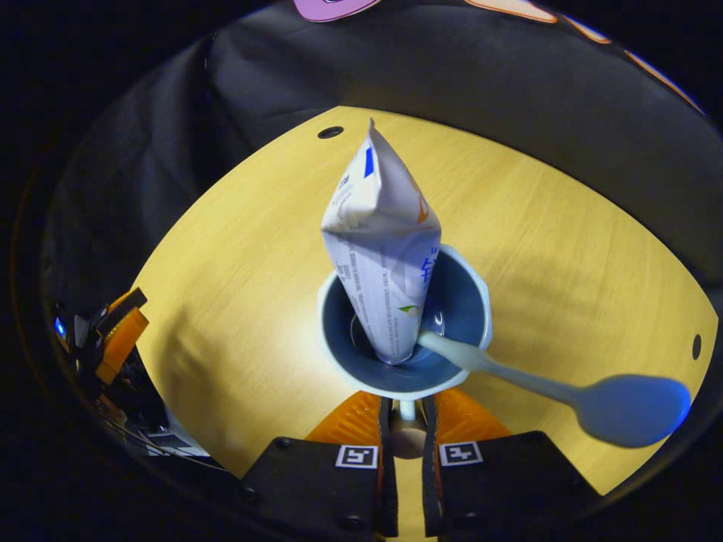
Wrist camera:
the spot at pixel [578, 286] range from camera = 6 inches.
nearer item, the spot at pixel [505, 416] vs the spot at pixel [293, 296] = The spot at pixel [505, 416].
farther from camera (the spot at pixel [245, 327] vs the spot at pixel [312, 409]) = The spot at pixel [245, 327].
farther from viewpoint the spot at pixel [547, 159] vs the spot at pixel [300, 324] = The spot at pixel [547, 159].
